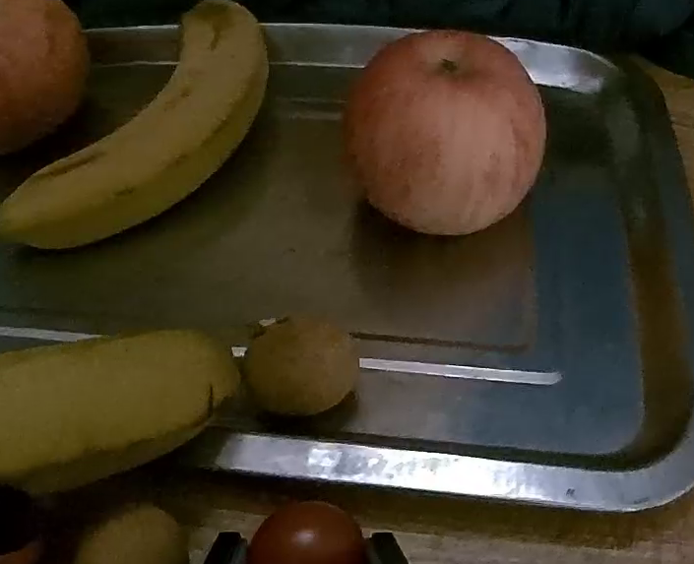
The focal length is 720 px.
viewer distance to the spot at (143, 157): 22.9 cm.
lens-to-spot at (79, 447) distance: 14.0 cm.
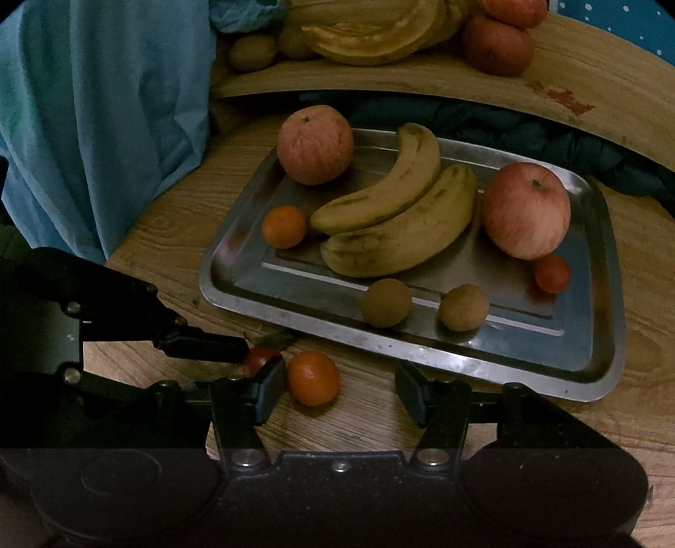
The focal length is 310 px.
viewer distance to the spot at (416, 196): 20.6 cm.
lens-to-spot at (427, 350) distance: 16.4 cm.
